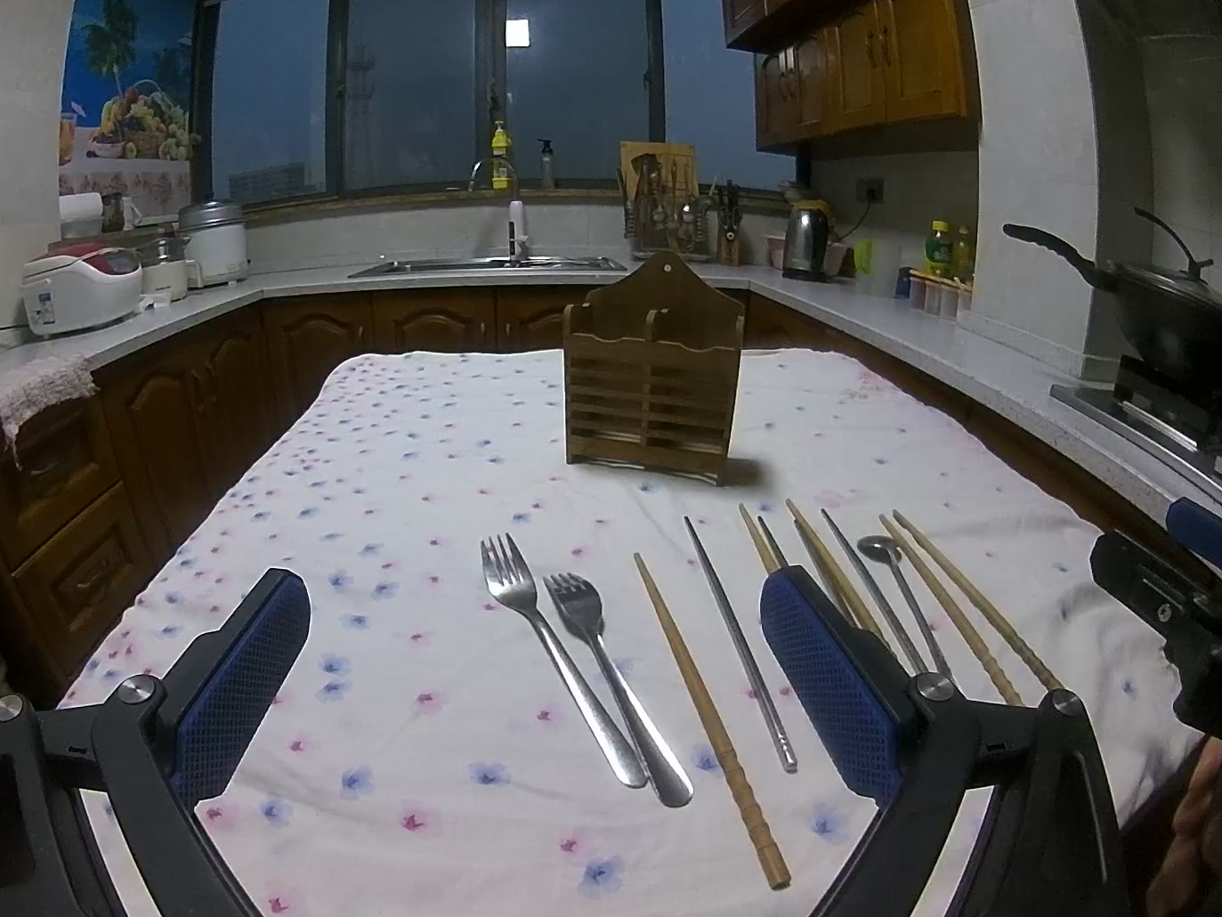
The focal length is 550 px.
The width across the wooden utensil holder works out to 14.7 cm.
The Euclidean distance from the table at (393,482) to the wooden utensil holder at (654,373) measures 23.6 cm.
